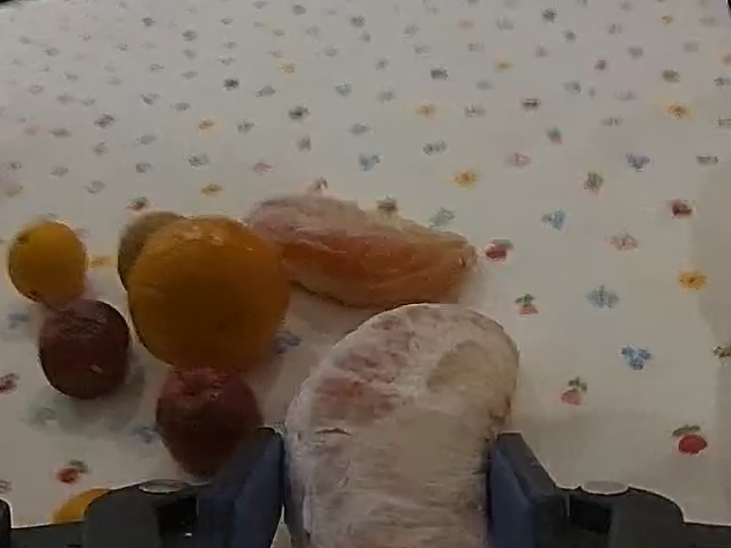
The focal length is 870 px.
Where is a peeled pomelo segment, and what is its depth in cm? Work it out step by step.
Position in the image: (362, 258)
Opposite edges: (342, 304), (369, 211)
Apparent span = √((369 - 342)² + (304 - 211)²) = 97 px
True span ≈ 2.6 cm
Depth = focal length · true span / apparent span = 870 · 2.6 / 97 = 23.3 cm
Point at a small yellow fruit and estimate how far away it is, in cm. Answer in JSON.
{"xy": [48, 264], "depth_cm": 23.9}
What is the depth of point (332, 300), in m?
0.226
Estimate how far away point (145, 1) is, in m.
0.484
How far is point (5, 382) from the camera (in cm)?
22.2
